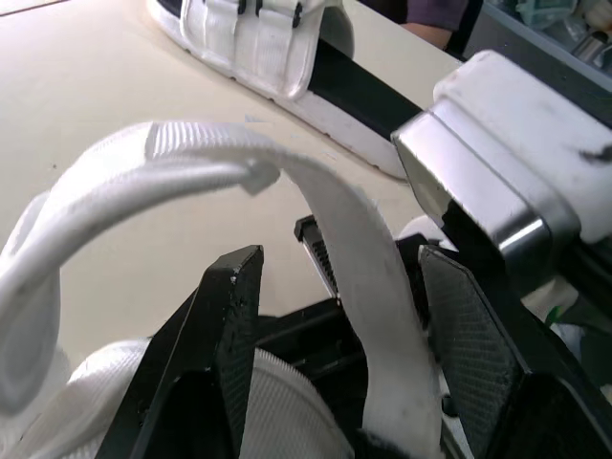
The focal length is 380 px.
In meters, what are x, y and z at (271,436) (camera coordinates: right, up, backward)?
(-0.008, -0.048, -0.086)

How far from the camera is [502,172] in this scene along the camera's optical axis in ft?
0.230

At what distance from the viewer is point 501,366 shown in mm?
63

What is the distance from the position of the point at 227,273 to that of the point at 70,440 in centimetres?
4.2

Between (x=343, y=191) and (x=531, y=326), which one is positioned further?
(x=343, y=191)

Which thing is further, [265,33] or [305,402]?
[265,33]

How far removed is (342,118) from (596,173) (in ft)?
0.740

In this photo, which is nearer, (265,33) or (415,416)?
(415,416)

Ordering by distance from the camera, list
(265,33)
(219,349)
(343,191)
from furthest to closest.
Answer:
1. (265,33)
2. (343,191)
3. (219,349)

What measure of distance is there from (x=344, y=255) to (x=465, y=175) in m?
0.036

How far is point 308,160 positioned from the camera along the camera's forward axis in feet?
0.272

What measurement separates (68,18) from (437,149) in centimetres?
31.5

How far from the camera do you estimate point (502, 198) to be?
0.069 meters

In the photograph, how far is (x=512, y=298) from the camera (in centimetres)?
7.1

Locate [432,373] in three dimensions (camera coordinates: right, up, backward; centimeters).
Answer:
(3.2, -3.6, -9.3)

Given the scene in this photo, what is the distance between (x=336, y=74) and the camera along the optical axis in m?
0.294

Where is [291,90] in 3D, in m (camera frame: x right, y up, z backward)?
(-0.011, 0.103, -0.274)

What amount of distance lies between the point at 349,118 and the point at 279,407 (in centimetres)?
22.6

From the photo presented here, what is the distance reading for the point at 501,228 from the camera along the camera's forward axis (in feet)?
0.221

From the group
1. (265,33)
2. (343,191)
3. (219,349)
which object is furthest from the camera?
(265,33)

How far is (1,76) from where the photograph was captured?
21.7 cm

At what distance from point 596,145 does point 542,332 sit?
0.034 m

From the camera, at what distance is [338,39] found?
1.004ft
